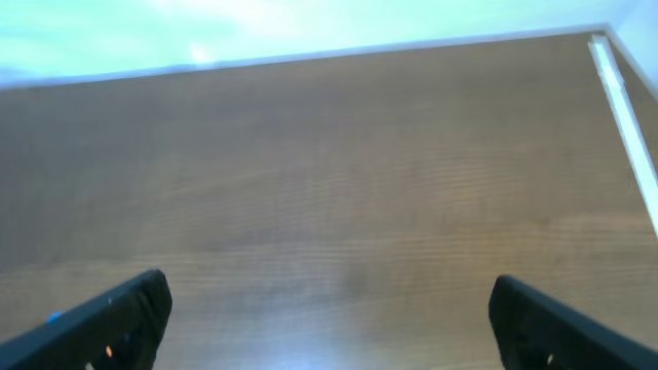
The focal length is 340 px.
Pixel column 500, row 159 has a depth from the camera of 20.1 inches.
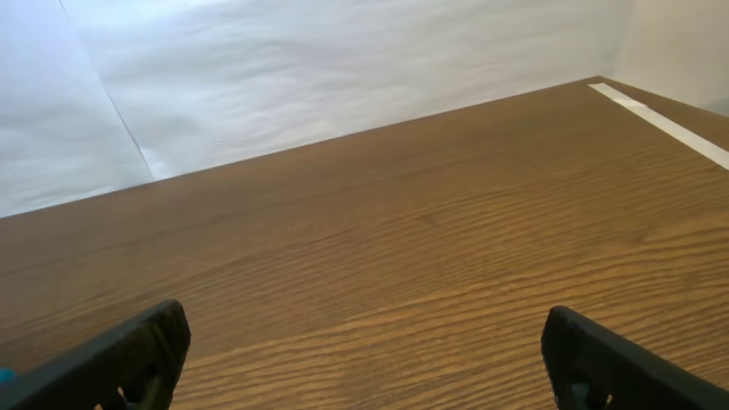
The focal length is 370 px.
Pixel column 124, row 136 has a depth from the camera of 21.9 inches.
